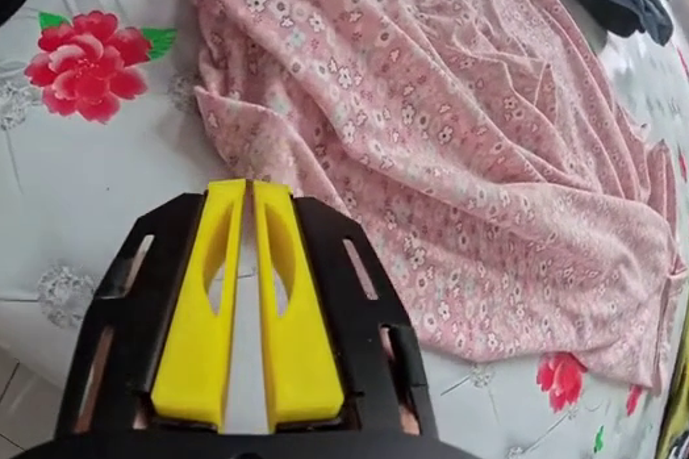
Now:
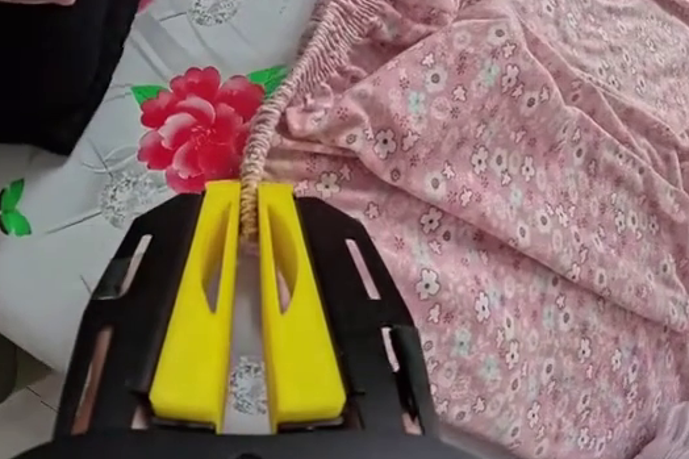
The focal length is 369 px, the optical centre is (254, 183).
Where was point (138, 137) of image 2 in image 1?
[30, 55]
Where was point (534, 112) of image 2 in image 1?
moved
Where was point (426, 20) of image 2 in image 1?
moved
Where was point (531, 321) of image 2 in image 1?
hidden
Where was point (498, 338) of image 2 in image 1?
hidden
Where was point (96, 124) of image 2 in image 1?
out of view
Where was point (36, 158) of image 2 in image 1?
out of view
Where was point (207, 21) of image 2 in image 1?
out of view
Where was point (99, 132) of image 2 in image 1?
out of view
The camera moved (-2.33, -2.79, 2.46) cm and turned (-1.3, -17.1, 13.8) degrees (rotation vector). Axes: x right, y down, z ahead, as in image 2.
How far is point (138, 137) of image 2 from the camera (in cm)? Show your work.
Match in image 1: (30, 55)
Lens distortion: too large to triangulate
Depth by eye ≈ 19.3 cm
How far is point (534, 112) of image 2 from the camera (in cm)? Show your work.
Match in image 1: it moved, so can't triangulate
Depth by eye ≈ 15.6 cm
